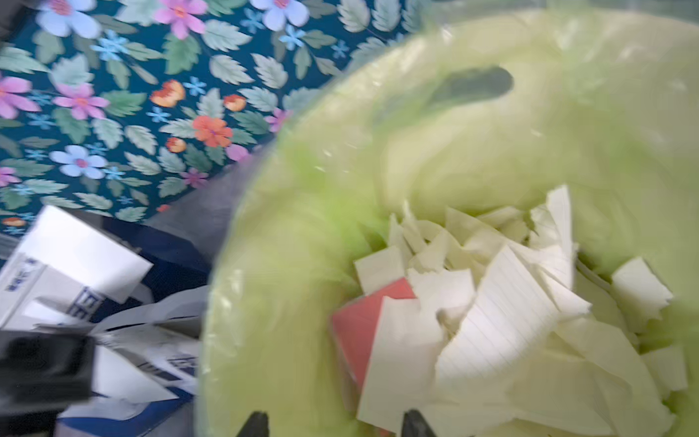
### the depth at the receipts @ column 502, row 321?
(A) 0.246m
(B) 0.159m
A

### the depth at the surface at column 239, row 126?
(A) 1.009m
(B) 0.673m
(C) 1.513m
B

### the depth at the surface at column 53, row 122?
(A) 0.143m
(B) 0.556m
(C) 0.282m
B

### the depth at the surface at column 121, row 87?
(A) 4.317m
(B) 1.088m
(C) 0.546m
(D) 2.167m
C

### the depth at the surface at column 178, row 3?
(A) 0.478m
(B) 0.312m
A

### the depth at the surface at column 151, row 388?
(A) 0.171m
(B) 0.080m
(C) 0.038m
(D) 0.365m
D

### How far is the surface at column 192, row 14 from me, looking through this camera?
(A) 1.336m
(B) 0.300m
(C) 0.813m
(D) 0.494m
D

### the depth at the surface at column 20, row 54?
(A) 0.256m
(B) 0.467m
B

